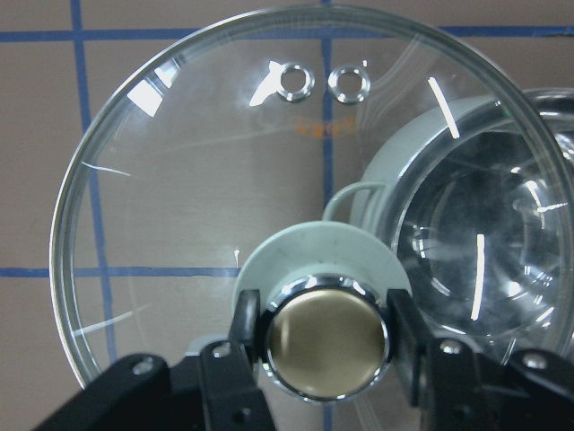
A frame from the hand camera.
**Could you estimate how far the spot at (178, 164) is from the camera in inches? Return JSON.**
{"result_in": 16.7}

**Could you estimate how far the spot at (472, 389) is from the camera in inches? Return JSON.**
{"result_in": 3.5}

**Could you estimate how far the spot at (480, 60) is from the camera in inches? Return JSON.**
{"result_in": 6.9}

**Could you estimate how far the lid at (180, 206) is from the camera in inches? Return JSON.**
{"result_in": 16.9}

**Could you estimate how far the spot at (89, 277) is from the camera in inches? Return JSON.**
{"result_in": 17.6}

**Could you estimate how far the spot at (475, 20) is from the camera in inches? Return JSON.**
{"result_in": 15.3}

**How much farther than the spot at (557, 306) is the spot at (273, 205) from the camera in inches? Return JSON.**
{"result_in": 8.8}

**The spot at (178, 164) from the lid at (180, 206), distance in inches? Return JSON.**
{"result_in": 1.7}

